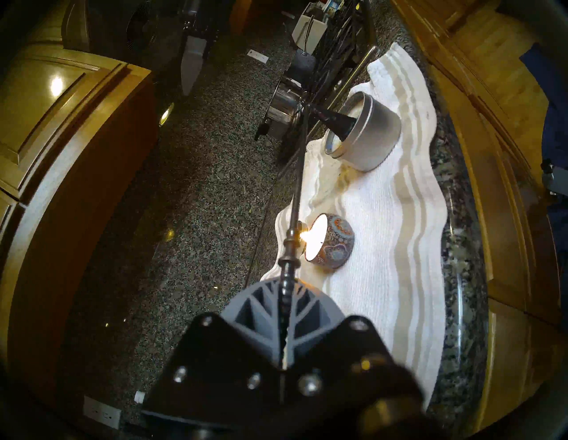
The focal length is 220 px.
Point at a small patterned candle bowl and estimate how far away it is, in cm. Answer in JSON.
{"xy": [330, 239], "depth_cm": 21.7}
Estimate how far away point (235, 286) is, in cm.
66.4
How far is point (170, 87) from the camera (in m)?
0.812
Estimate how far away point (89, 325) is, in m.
0.473
